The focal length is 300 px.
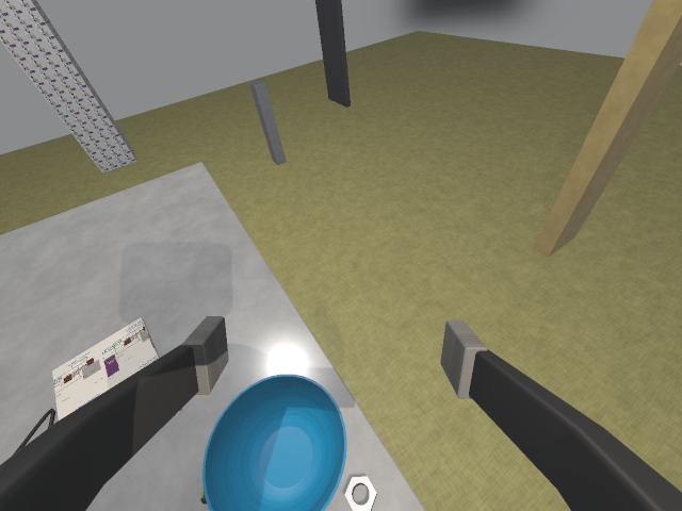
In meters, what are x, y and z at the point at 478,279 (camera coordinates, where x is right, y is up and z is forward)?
(0.647, -0.112, 1.404)

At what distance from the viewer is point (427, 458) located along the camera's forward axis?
95.1cm

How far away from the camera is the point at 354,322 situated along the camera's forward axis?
132.4 centimetres

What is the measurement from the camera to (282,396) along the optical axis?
0.42m

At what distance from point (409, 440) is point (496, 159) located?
1.90m

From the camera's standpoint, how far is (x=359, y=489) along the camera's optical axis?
36.2cm

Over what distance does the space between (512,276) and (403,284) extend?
1.645 ft

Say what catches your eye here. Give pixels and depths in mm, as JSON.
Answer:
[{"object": "bowl", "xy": [276, 448], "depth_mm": 398}, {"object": "nut", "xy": [350, 493], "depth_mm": 347}]

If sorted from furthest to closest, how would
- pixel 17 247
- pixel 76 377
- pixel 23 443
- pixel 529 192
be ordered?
1. pixel 529 192
2. pixel 17 247
3. pixel 76 377
4. pixel 23 443

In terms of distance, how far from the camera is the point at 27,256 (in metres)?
0.77

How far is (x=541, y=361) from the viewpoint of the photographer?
1.12m

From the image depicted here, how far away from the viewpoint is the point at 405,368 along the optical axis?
115.5cm

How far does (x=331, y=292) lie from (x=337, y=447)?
1085 mm

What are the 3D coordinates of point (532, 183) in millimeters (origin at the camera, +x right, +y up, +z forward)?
(1184, 445, 1855)

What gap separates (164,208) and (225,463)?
2.338 ft

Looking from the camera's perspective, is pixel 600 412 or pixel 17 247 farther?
pixel 600 412

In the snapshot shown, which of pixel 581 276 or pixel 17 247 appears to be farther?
pixel 581 276

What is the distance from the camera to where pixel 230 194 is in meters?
2.18
